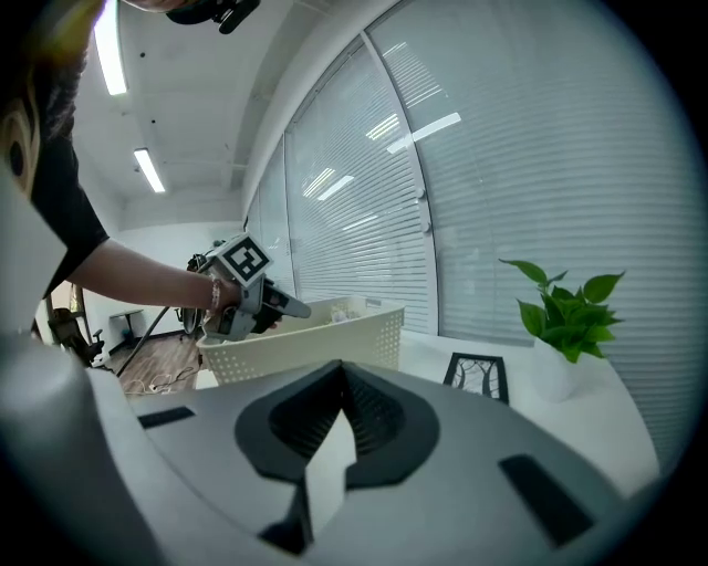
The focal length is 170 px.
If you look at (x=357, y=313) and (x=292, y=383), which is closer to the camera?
(x=292, y=383)

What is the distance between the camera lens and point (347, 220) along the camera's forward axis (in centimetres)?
75.9

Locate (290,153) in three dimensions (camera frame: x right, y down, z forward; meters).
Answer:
(-0.507, -1.116, 1.212)

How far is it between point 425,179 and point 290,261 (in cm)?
120.1

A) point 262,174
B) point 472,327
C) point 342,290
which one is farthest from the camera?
point 262,174

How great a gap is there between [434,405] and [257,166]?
10.131ft

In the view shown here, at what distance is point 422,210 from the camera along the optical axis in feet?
1.55

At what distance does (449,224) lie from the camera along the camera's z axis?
424 mm

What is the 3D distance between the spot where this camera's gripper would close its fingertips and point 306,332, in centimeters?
12.8

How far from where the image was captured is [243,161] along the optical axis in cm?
270.4

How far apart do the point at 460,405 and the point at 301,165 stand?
142.2 cm

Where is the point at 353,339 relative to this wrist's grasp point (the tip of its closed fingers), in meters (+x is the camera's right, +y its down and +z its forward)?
(0.015, 0.042, 0.150)

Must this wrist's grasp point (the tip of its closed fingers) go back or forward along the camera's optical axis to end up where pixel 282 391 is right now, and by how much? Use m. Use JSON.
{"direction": "back", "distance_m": 0.045}

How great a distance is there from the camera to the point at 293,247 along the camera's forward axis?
1299mm

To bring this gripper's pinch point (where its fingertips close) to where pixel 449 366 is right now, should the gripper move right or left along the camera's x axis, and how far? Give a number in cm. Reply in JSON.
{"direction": "right", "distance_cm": 21.4}

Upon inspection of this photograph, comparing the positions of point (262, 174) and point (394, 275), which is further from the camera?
point (262, 174)

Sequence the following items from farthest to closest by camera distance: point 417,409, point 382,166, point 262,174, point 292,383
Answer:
point 262,174 > point 382,166 > point 292,383 > point 417,409

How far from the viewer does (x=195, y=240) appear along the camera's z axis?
9.803 ft

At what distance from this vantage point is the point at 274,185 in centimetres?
154.3

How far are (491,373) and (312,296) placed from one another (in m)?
1.05

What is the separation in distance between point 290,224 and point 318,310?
3.526ft

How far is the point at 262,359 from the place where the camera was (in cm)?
19.9

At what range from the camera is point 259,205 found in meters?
2.15

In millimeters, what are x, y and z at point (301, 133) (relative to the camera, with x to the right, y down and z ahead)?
(-369, -1162, 1039)

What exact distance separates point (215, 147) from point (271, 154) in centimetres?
175.9

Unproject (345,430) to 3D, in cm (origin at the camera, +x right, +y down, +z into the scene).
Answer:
(-0.4, 21.5, 19.1)

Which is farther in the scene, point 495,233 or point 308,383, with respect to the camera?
point 495,233
